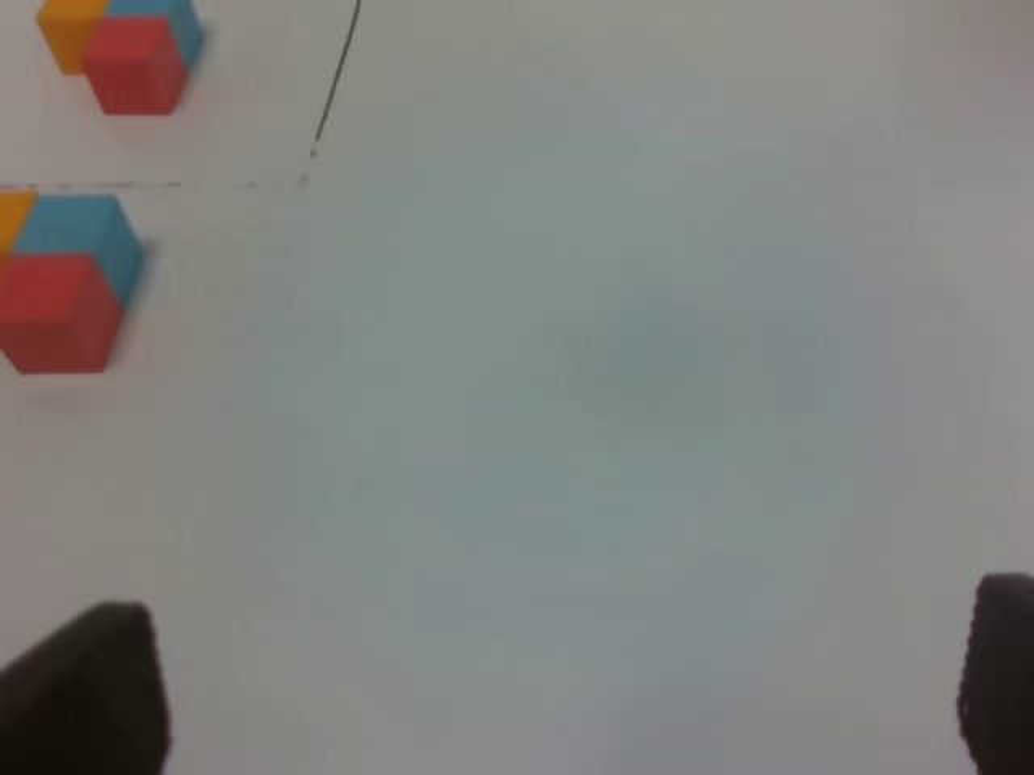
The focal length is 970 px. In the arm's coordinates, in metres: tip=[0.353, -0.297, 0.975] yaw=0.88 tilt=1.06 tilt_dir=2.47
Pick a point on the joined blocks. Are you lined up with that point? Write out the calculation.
Joined blocks: at (65, 289)
Spot straight below the gripper: below the picture
Gap right in the picture ≈ -0.211 m
Gap up in the picture ≈ 0.259 m
Picture right, in the arm's axes = (cos(yaw), sin(yaw)) = (cos(0.88), sin(0.88)) = (0.637, 0.771)
Picture up, in the arm's axes = (-sin(yaw), cos(yaw)) = (-0.771, 0.637)
Move = gap right × picture right + gap up × picture up = -0.211 × (0.637, 0.771) + 0.259 × (-0.771, 0.637) = (-0.334, 0.002) m
Target = tip + move = (0.353, -0.297) + (-0.334, 0.002) = (0.019, -0.295) m
Distance to move = √((-0.334)² + 0.002²) = 0.334 m
Lined up (within 0.02 m)? 0.334 ≥ 0.02, so no
